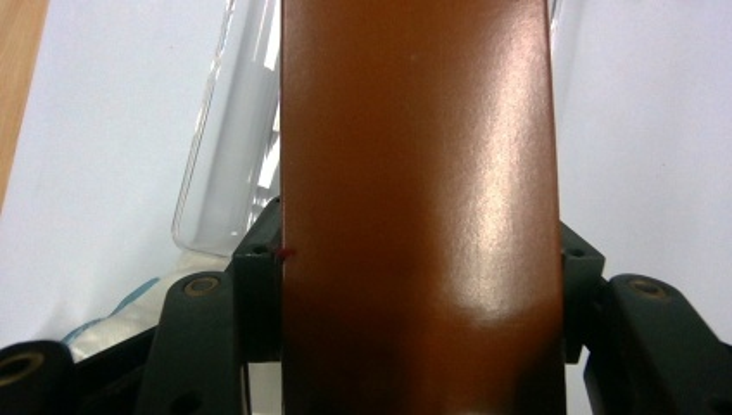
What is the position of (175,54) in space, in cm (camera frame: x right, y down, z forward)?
(-13.7, -11.0, 26.6)

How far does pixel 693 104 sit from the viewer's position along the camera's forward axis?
8.99 inches

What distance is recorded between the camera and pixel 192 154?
0.259 metres

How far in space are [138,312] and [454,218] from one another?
144mm

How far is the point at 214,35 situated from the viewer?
10.35 inches

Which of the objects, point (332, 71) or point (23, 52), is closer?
point (332, 71)

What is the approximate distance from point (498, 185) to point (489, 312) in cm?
2.5

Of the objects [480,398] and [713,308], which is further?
[713,308]

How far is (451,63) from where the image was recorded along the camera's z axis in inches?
2.94

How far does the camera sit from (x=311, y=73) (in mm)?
76

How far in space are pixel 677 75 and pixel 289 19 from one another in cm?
26.3

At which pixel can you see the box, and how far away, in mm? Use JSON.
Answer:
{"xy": [418, 197], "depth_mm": 74}

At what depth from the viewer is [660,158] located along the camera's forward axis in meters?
0.229

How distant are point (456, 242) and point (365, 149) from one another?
2.6cm

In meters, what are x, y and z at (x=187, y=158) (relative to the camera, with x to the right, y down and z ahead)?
(-0.124, -0.034, 0.259)

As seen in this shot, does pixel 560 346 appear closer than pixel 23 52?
Yes

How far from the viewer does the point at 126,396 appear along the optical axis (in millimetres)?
64

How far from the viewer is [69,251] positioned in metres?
0.265
